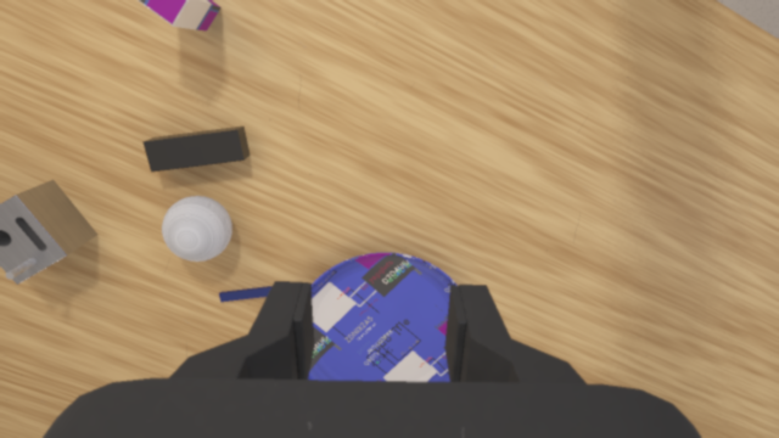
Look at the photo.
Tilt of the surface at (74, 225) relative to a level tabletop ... 90°
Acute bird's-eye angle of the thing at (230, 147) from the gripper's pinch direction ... 8°
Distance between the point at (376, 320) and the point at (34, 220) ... 0.305 meters
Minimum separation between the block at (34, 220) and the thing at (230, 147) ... 0.089 meters
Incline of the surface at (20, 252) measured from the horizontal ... 0°
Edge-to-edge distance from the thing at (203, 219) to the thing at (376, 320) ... 0.083 meters
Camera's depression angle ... 72°
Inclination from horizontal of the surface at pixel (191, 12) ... 90°
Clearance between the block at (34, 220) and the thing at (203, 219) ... 0.074 meters
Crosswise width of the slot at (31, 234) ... 0.008 meters
